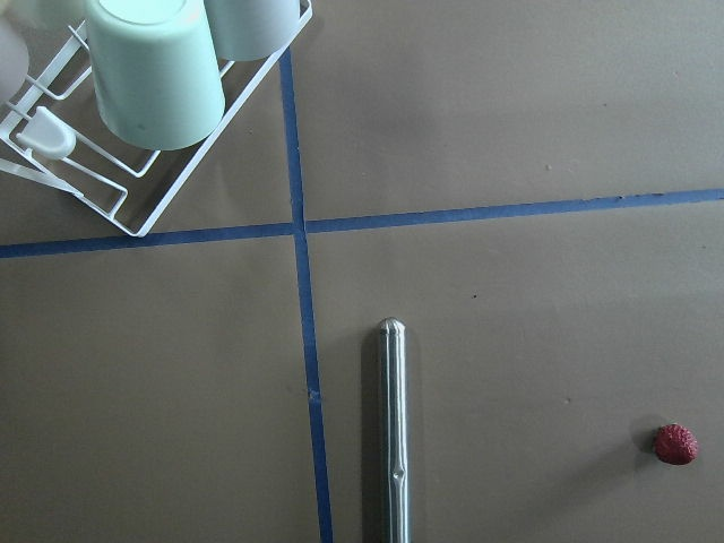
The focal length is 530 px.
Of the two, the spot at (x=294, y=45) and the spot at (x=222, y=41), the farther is the spot at (x=294, y=45).
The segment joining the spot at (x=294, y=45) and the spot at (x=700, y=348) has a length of 16 in.
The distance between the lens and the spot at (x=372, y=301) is 17 in.
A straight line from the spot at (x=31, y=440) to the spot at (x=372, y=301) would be 11 in long.
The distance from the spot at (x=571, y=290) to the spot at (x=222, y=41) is 13 in.
